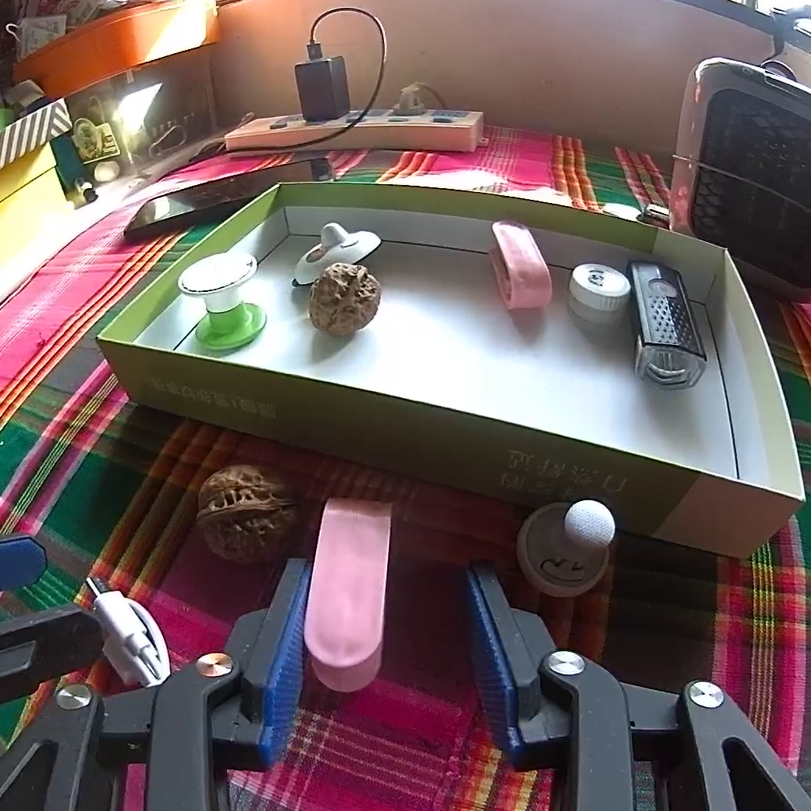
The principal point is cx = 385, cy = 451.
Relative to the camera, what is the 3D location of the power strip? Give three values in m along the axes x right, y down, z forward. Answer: [0.046, -0.281, 0.351]
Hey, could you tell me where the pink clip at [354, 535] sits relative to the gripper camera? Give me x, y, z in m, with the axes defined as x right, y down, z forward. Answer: [-0.007, 0.021, 0.118]
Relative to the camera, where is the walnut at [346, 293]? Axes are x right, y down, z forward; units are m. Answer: [-0.015, -0.062, 0.180]
